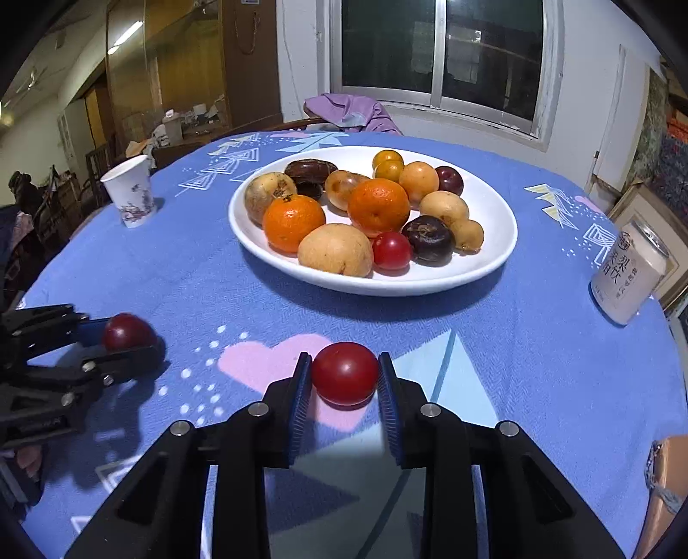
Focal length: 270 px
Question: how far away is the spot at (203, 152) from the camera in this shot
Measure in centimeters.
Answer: approx. 45.9 cm

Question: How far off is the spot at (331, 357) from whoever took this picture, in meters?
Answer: approx. 0.118 m

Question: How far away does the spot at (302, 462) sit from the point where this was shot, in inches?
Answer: approx. 4.2 in

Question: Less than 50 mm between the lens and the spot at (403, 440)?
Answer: nope

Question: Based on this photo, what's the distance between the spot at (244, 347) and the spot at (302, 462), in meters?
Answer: approx. 0.077 m

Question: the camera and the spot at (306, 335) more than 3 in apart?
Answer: yep

